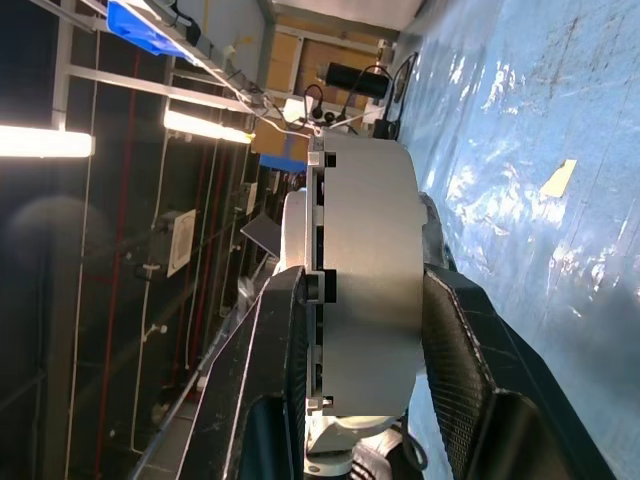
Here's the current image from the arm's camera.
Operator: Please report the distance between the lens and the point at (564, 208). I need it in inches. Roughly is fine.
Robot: approximately 8 in
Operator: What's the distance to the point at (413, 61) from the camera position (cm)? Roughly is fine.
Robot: approximately 80 cm
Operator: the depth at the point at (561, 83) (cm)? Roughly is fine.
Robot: approximately 24 cm
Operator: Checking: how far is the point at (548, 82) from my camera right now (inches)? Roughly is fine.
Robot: approximately 10 in
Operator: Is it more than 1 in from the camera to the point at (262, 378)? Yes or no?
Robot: yes
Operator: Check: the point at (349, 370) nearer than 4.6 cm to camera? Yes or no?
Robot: no
